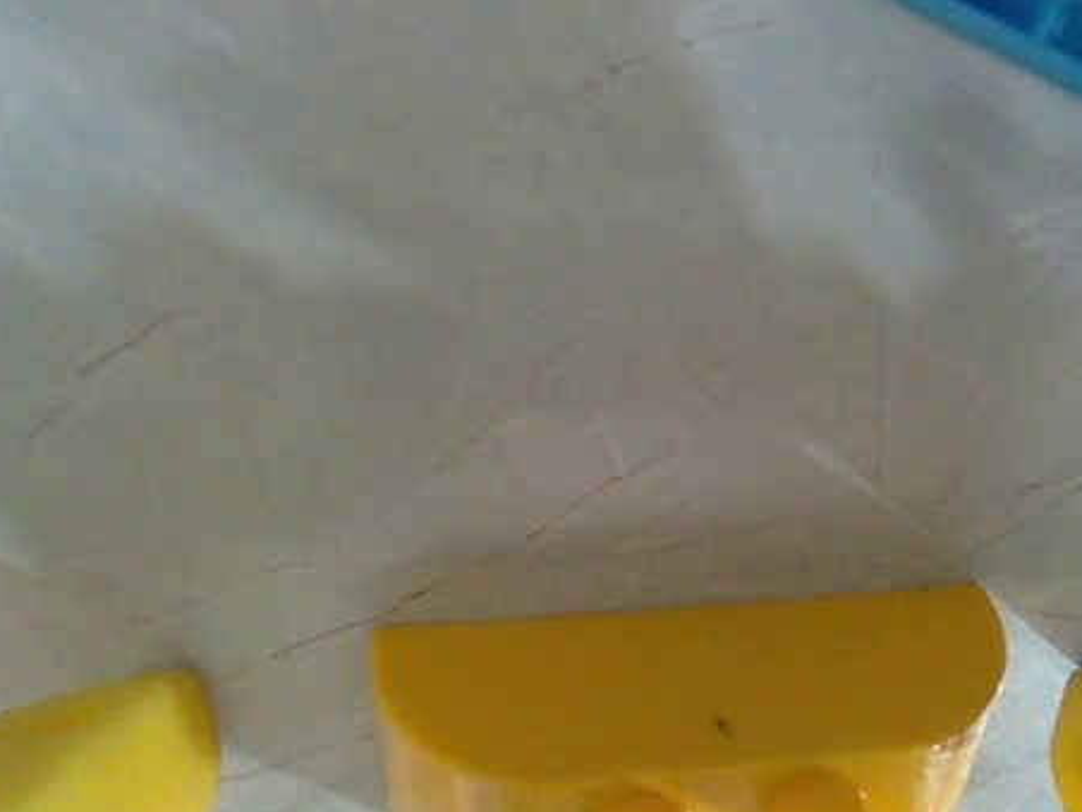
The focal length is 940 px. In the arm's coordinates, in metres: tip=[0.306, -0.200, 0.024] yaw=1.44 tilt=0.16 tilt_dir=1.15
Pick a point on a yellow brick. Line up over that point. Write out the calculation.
Yellow brick: pixel (690, 707)
Spot straight below the gripper: (635, 720)
Error right in the picture ≈ 0.004 m
Error up in the picture ≈ 0.008 m
Picture right, in the arm's axes = (cos(yaw), sin(yaw)) = (cos(1.44), sin(1.44)) = (0.130, 0.991)
Picture up, in the arm's axes = (-sin(yaw), cos(yaw)) = (-0.991, 0.130)
Move = error right × picture right + error up × picture up = 0.004 × (0.130, 0.991) + 0.008 × (-0.991, 0.130) = (-0.007, 0.005) m
Goal = tip + move = (0.306, -0.200) + (-0.007, 0.005) = (0.299, -0.195) m
Length of the move = √((-0.007)² + 0.005²) = 0.009 m
Already lined up (within 0.02 m)? 0.009 < 0.02, so yes
